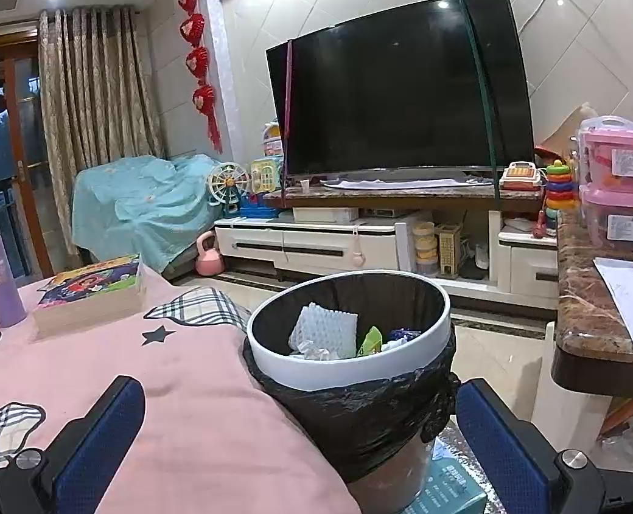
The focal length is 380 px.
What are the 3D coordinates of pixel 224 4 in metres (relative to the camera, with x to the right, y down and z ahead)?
(-0.592, -1.707, 2.045)

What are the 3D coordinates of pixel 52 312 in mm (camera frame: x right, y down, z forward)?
(-393, 80, 452)

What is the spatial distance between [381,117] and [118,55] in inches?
92.53

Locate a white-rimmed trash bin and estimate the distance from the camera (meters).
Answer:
[348,365], 0.272 meters

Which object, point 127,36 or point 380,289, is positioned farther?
point 127,36

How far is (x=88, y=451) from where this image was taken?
0.223 feet

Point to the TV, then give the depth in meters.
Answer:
(403, 88), 1.379 meters

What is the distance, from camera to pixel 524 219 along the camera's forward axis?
1.172m

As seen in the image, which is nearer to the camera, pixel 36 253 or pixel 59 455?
pixel 59 455

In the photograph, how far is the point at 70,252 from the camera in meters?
2.355

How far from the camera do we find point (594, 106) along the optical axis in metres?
1.048

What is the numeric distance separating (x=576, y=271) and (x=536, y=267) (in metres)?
0.698

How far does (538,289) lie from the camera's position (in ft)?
3.595

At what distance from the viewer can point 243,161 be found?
2.300 metres

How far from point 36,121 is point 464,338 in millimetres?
3137

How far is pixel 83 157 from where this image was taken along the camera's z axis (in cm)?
236.5

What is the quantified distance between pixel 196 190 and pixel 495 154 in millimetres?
1632

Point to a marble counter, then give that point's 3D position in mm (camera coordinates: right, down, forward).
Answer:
(599, 322), at (329, 71, 337)

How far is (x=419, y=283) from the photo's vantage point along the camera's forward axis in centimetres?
40.5

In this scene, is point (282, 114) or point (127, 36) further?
point (127, 36)
